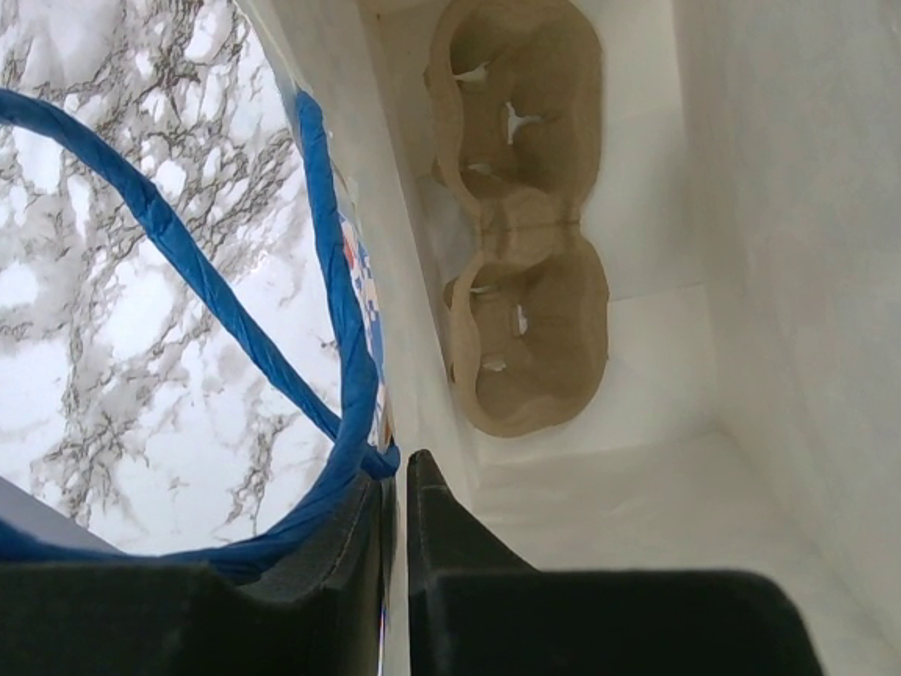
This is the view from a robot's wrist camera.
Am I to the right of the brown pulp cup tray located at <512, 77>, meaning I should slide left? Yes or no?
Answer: No
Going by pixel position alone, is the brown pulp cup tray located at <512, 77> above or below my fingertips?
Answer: Above
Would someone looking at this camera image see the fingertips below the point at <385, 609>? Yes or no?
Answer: No
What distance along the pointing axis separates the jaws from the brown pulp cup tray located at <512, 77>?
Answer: 24.6 cm
